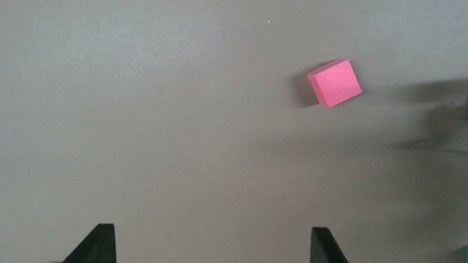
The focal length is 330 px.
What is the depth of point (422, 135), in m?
0.607
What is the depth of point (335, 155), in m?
0.616
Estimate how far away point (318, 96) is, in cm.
57.6
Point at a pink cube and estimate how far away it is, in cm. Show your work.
Position in the image: (333, 82)
Edge pixels: (315, 91), (354, 73)
Size in the image = sqrt((354 - 315)^2 + (91 - 73)^2) = 43 px
Real size ≈ 6.7 cm
Distance = focal length * real size / size in the image = 330 * 6.7 / 43 = 51.4 cm
